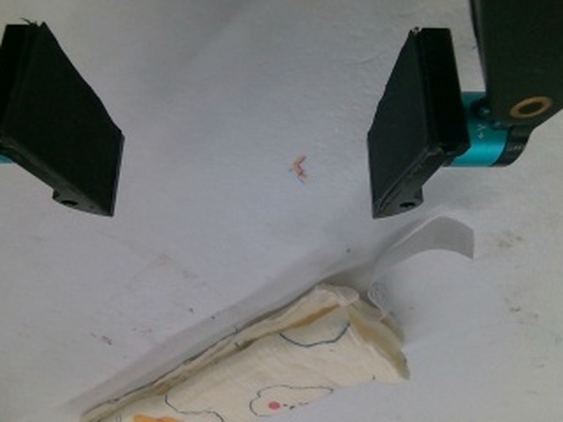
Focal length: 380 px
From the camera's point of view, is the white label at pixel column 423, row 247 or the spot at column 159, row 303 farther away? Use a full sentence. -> Comparing the white label at pixel column 423, row 247 and the spot at column 159, row 303, the more distant object is the spot at column 159, row 303.
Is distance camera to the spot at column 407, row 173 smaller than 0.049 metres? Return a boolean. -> False
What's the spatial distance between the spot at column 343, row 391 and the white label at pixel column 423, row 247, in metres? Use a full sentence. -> The actual distance between the spot at column 343, row 391 and the white label at pixel column 423, row 247 is close to 0.150 metres.
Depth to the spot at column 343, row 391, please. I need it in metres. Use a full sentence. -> Looking through the camera, the spot at column 343, row 391 is about 0.282 metres away.
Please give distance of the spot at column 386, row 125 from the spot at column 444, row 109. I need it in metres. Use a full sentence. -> The distance from the spot at column 386, row 125 to the spot at column 444, row 109 is 0.020 metres.
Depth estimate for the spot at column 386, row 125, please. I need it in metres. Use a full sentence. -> Looking through the camera, the spot at column 386, row 125 is about 0.088 metres away.
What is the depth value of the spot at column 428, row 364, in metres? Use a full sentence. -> Along the camera's viewing axis, the spot at column 428, row 364 is 0.253 metres out.
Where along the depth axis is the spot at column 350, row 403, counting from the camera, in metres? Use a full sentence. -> From the viewpoint of this photo, the spot at column 350, row 403 is 0.292 metres away.
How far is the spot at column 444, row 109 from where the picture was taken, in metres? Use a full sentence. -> In camera coordinates, the spot at column 444, row 109 has a depth of 0.069 metres.
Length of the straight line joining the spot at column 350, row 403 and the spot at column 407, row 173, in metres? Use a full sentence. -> The 3D distance between the spot at column 350, row 403 and the spot at column 407, row 173 comes to 0.266 metres.
